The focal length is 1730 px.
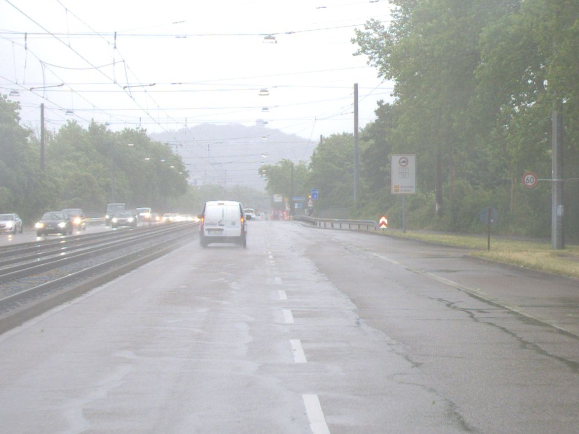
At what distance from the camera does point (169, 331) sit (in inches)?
843

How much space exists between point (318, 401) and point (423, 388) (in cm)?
130

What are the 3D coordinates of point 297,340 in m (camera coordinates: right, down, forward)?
(0.10, 1.43, 20.08)

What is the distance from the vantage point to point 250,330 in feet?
70.6

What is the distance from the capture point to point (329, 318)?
24183 millimetres

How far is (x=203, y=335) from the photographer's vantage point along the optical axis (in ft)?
67.4

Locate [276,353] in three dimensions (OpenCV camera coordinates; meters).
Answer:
(-0.14, 1.44, 18.46)

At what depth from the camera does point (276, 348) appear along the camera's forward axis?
19.1m

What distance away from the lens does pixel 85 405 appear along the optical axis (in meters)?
13.4

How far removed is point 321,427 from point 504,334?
30.7 feet

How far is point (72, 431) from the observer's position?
11822mm

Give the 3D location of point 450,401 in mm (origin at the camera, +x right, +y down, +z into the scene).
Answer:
(1283, 1457, 13751)

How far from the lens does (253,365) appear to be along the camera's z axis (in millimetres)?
16843

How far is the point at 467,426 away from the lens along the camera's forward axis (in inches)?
481
